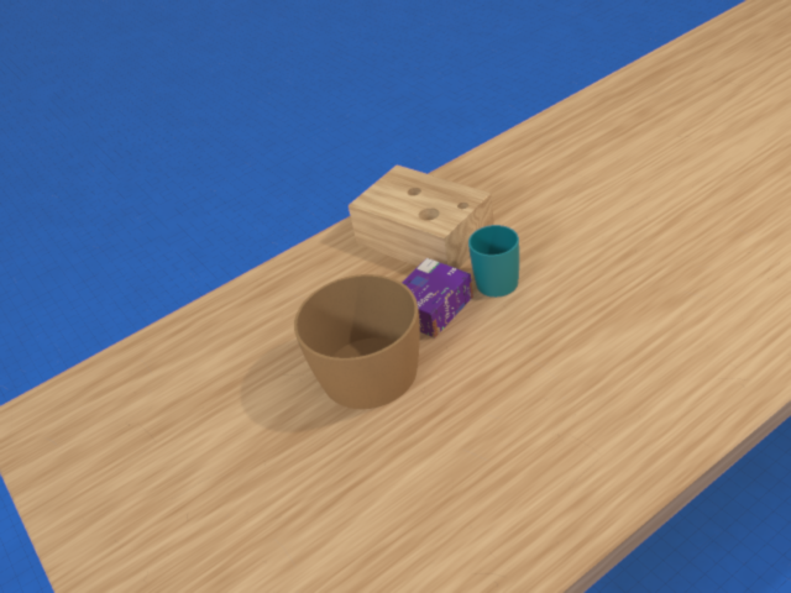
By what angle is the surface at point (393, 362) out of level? 85 deg.
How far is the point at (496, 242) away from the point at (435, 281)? 3 inches.
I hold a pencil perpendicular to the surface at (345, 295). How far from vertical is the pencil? 85 deg.
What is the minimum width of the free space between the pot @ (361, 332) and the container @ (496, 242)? 4 inches.
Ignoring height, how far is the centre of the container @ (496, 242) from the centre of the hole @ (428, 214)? 4 inches.
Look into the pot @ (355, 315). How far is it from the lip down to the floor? 3 inches.
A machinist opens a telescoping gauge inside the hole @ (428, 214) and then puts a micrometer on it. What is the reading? 1 inch.
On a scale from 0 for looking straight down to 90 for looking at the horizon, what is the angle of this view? 49 deg.
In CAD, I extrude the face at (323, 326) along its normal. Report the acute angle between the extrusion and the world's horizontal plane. 8 deg.
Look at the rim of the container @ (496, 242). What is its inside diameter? 2 inches.
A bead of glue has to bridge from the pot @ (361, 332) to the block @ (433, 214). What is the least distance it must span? 4 inches.
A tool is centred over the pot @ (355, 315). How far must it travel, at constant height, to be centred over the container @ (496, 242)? 7 inches.
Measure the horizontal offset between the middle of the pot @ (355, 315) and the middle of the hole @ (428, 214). 7 inches.
